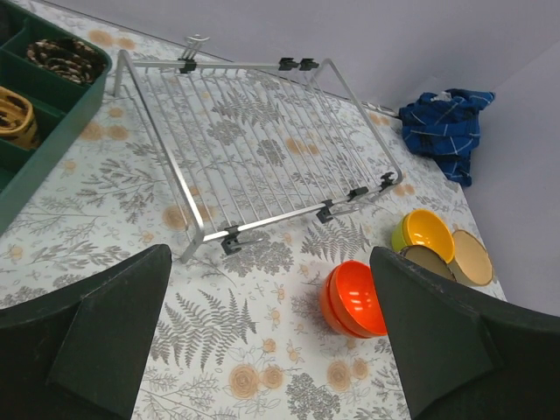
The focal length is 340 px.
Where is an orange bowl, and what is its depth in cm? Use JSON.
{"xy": [353, 293], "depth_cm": 52.3}
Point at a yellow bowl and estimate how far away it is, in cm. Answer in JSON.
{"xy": [424, 229], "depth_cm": 66.0}
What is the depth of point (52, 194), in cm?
43.1
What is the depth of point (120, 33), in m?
0.607
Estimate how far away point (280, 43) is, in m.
0.713
